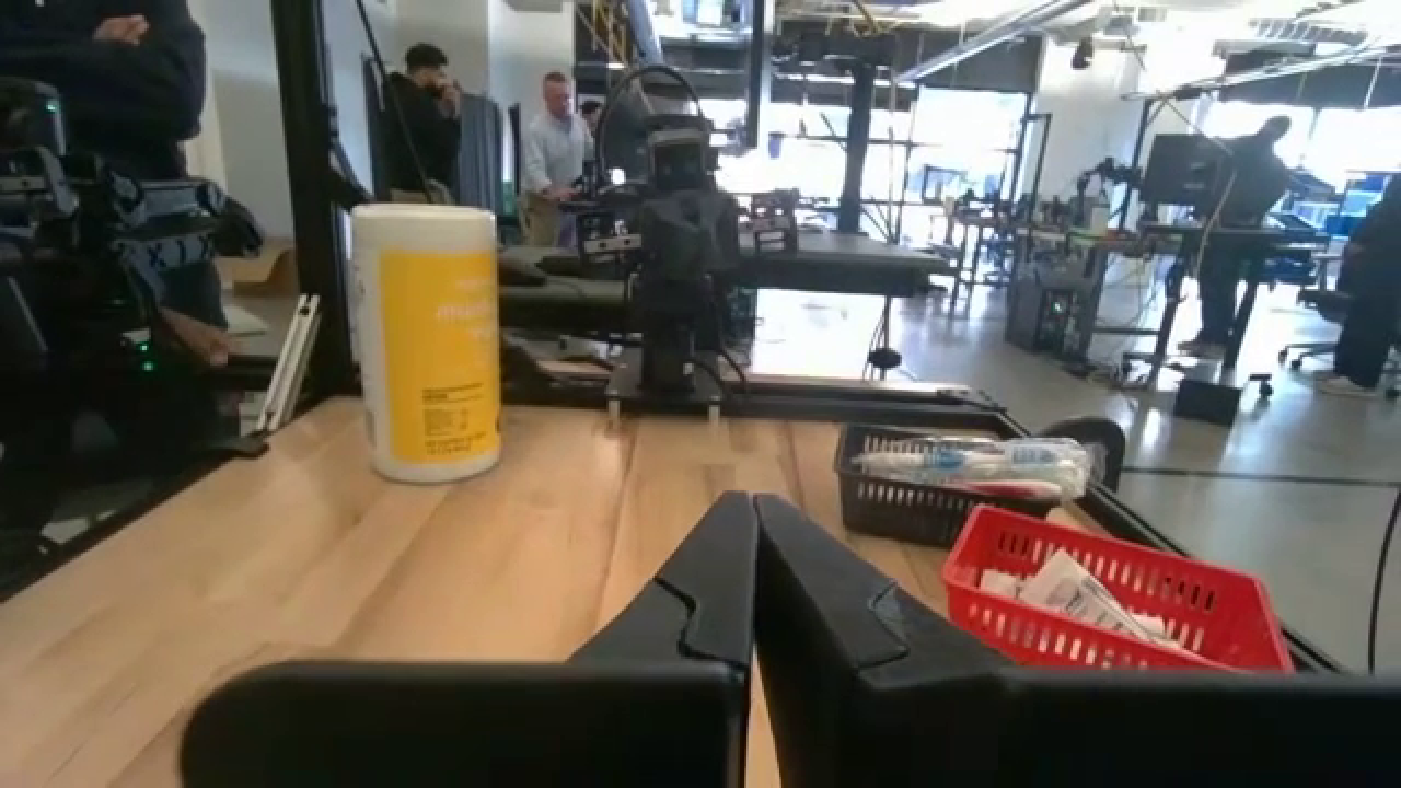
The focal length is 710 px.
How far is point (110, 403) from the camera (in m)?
0.750
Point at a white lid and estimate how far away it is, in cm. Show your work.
Location: (425, 219)
Endpoints: (353, 228), (493, 226)
Apparent span = √((493 - 353)² + (228 - 226)²) = 140 px
Real span ≈ 9.9 cm
Distance from the camera = focal length × real span / apparent span = 710 × 9.9 / 140 = 50.2 cm
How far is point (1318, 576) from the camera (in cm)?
217.0
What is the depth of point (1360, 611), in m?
1.988
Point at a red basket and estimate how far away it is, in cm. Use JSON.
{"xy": [1086, 589], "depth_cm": 38.6}
